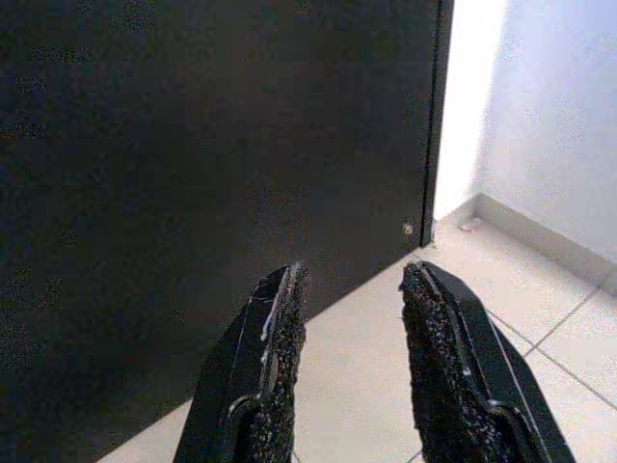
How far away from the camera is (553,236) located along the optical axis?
0.99m

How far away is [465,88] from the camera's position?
875 millimetres

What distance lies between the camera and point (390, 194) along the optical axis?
89.9 centimetres

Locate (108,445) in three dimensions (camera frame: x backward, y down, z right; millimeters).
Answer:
(-812, 435, -404)

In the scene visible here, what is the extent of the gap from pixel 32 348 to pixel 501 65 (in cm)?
104.4

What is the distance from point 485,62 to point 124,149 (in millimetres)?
765

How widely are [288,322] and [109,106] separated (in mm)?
478

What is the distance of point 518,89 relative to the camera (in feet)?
2.91

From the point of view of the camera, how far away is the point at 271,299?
88mm

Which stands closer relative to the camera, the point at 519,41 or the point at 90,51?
the point at 90,51

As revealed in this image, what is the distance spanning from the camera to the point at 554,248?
1.01 meters

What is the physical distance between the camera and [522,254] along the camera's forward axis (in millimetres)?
1049

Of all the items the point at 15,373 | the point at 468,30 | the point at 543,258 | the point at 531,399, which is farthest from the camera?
the point at 543,258

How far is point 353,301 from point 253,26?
0.69 m

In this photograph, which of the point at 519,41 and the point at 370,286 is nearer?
the point at 519,41

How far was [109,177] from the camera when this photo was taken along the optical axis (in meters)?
0.52

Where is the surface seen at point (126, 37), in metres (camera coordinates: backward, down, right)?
(-0.445, -0.217, -0.202)

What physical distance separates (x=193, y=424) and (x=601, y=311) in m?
1.12

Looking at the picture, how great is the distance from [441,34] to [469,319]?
0.79 m

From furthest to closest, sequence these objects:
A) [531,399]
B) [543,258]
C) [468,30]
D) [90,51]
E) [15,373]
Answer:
1. [543,258]
2. [468,30]
3. [15,373]
4. [90,51]
5. [531,399]

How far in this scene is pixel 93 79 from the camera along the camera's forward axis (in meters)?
0.45

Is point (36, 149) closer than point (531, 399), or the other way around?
point (531, 399)

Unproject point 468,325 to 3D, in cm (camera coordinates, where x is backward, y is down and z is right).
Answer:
(-7.7, 1.8, 3.1)
